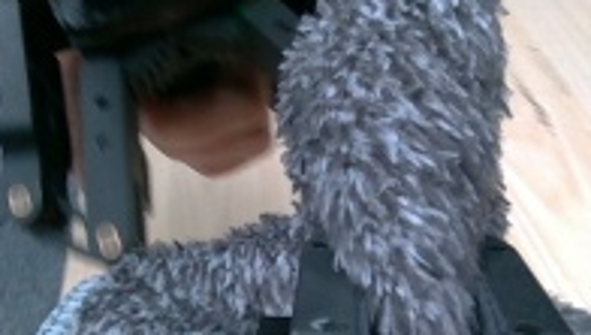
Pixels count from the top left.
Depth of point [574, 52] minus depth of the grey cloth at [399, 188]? The gap is 350 millimetres.
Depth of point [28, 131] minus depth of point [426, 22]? The gap is 62 millimetres.
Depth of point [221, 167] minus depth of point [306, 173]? The gap is 156 millimetres.
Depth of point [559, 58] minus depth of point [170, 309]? The gap is 336 millimetres.
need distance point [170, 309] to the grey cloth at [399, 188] approx 37 millimetres
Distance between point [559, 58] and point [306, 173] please Close to 385 millimetres.
